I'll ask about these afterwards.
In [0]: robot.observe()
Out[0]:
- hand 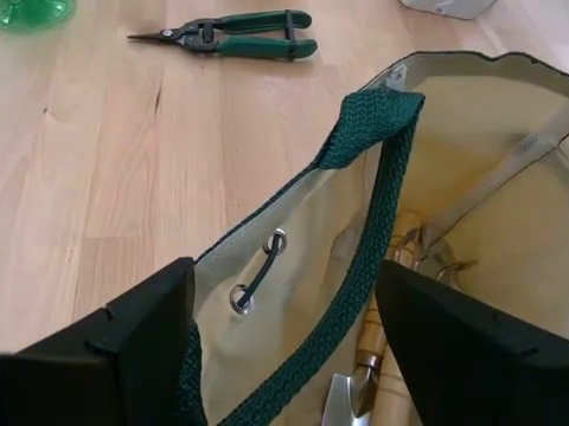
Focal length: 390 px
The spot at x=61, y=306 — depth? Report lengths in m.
roughly 0.218 metres

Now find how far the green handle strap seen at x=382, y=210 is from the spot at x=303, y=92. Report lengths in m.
roughly 0.217 metres

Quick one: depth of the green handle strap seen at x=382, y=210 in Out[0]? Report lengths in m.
roughly 0.138 metres

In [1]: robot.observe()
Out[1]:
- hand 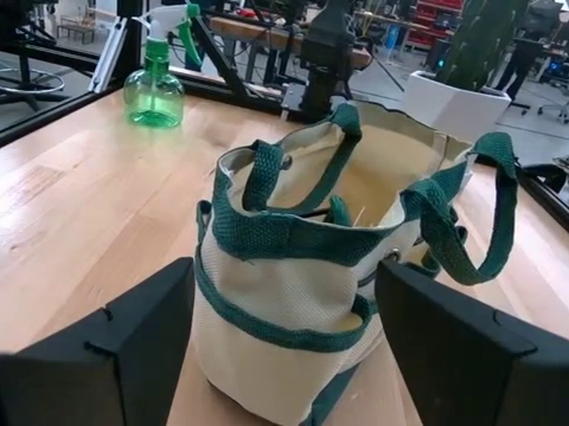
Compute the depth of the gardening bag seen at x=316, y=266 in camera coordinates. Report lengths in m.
roughly 0.129 metres

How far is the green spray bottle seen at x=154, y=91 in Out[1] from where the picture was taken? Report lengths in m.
roughly 0.526 metres

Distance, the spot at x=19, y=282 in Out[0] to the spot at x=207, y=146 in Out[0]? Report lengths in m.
roughly 0.155 metres

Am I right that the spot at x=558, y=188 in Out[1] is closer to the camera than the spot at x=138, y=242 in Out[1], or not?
no

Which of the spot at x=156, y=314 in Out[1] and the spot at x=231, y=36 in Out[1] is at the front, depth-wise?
the spot at x=156, y=314 in Out[1]

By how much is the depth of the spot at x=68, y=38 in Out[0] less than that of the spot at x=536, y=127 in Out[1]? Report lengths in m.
4.437 metres

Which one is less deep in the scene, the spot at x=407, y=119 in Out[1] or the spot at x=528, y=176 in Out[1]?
the spot at x=407, y=119 in Out[1]

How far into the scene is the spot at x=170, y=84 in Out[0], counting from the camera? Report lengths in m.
roughly 0.316 metres

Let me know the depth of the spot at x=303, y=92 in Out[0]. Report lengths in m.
roughly 0.329 metres

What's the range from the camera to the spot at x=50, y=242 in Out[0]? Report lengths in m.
roughly 0.236 metres

